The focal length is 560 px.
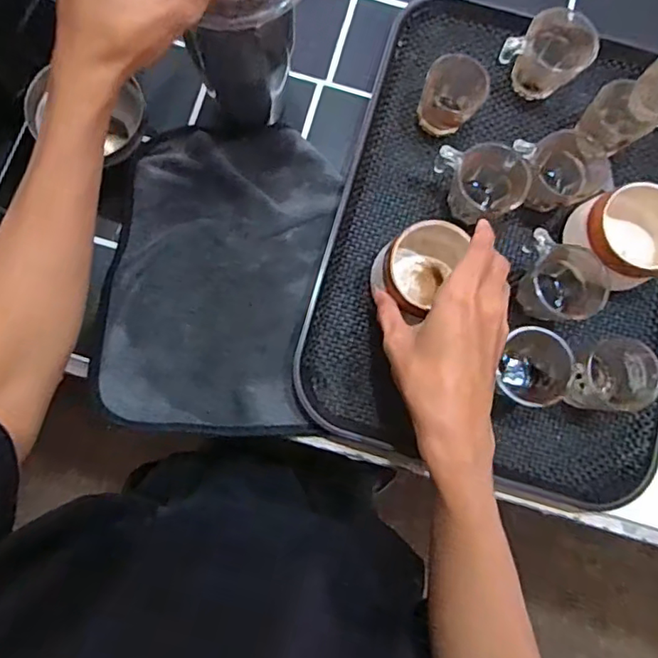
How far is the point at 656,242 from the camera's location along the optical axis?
46.8 cm

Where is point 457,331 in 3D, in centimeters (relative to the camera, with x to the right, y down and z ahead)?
(7.9, 0.1, 35.3)

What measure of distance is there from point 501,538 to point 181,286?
306 millimetres

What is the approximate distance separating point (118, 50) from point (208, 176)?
19.5 cm

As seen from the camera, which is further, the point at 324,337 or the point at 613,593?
the point at 613,593

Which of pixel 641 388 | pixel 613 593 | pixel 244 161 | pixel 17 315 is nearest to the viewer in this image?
pixel 17 315

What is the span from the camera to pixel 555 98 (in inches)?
19.92

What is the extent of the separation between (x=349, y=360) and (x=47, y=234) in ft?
0.802

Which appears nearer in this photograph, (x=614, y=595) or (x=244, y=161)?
(x=244, y=161)

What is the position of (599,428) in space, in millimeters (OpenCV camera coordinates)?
(218, 80, 466)

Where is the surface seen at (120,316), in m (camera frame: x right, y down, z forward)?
(-0.173, -0.011, 0.457)

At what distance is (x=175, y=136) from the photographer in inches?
18.77

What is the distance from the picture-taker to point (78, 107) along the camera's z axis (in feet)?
0.963

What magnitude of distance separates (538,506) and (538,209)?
0.247 metres

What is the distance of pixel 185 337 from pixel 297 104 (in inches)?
9.17

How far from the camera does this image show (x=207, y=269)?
467 mm

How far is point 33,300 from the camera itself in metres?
0.339

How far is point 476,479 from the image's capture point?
0.352 metres

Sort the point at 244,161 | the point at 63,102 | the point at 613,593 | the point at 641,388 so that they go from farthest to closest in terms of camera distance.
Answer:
the point at 613,593 > the point at 244,161 > the point at 641,388 > the point at 63,102

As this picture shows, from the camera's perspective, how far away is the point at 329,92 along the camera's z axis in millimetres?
497

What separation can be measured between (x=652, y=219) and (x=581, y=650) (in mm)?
1338

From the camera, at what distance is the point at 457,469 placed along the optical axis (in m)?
0.347

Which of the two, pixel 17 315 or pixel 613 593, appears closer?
pixel 17 315
